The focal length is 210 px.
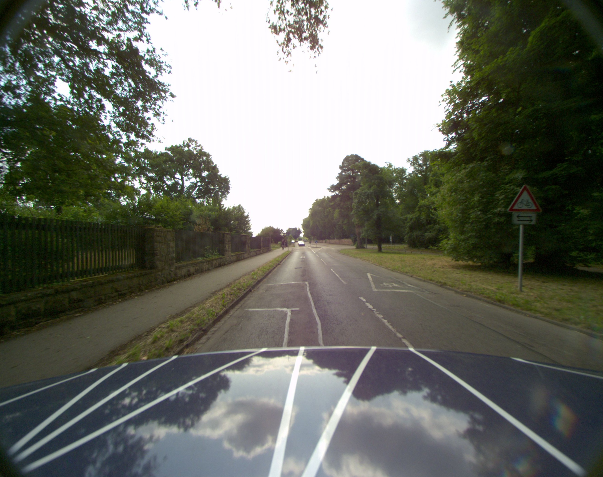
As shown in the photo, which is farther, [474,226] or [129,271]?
[474,226]

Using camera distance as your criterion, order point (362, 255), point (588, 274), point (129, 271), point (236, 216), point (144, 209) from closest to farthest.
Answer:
1. point (129, 271)
2. point (588, 274)
3. point (362, 255)
4. point (144, 209)
5. point (236, 216)

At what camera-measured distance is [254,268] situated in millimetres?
12894

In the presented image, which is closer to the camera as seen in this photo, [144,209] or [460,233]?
[460,233]

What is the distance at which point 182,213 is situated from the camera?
31.8 m

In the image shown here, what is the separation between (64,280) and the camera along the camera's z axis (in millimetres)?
4493

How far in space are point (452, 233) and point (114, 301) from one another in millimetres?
12929

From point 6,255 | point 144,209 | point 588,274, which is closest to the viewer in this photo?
point 6,255

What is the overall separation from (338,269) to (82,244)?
10512 millimetres

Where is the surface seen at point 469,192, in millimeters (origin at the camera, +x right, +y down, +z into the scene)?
(7860, -2301, 9992)

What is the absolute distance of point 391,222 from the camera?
24.6 meters

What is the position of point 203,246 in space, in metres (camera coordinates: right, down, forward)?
(-5.01, 0.29, 10.74)

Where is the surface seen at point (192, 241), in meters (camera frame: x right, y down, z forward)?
(-5.00, 0.03, 9.63)

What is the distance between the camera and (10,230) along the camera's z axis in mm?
3693

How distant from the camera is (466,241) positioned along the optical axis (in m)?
9.06

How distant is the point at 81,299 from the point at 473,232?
41.7 ft

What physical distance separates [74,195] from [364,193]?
23414 millimetres

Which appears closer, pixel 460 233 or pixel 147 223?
pixel 460 233

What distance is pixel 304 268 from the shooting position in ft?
43.2

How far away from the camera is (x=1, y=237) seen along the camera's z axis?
11.7 feet

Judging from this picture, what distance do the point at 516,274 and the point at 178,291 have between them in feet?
41.6

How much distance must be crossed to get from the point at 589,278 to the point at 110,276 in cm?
1627

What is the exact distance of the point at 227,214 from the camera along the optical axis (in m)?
36.0
